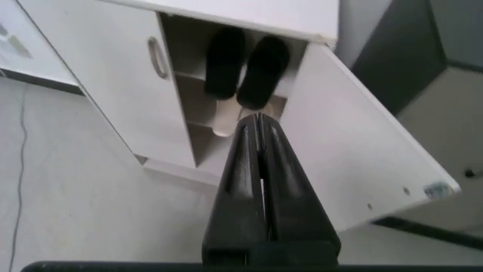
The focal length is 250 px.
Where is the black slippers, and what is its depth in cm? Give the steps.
Location: (263, 72)
Edges: (247, 66), (278, 81)
Size in pixels = sqrt((278 - 247)**2 + (81 - 66)**2) = 34 px
Physical size ~ 9.3 cm
Depth = focal length * physical size / size in pixels = 250 * 9.3 / 34 = 68.4 cm
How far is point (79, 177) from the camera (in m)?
1.174
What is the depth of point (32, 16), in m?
0.487
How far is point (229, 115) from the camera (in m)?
0.873
